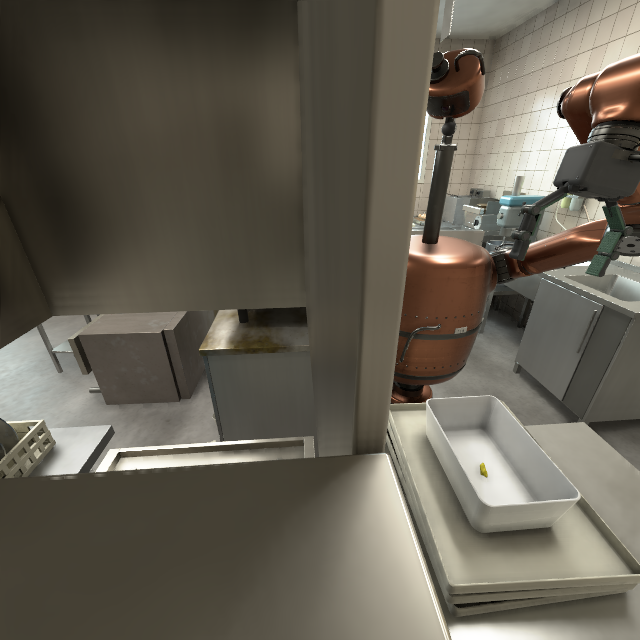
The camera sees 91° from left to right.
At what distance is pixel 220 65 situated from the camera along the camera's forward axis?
0.513 meters

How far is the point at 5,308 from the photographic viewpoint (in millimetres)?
572

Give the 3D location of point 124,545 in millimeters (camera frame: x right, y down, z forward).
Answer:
(-48, 55, 76)

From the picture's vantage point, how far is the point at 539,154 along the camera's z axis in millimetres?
3091

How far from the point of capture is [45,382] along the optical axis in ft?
8.352

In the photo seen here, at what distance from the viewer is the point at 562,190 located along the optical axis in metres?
0.481

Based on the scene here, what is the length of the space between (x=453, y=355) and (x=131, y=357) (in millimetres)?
2060

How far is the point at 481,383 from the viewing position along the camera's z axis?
8.204ft

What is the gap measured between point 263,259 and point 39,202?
1.389 ft

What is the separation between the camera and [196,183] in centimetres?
58.8

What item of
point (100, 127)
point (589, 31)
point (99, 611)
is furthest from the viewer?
point (589, 31)

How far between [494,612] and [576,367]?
1971 millimetres

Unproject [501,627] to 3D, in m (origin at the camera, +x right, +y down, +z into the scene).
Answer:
(0.325, 0.551, 0.555)

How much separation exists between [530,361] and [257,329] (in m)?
2.138

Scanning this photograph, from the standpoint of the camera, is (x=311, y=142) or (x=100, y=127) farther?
(x=100, y=127)

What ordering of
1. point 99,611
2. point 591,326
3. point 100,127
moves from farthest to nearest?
point 591,326
point 100,127
point 99,611

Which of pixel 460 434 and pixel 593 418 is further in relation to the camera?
pixel 593 418

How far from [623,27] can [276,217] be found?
3.433 m

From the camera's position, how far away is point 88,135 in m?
0.542

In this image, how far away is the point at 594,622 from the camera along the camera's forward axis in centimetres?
56.1

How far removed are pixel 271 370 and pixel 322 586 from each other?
4.666 feet

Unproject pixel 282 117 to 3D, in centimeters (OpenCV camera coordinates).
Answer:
(-6.7, -36.0, 55.1)

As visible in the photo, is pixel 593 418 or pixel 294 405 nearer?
pixel 294 405
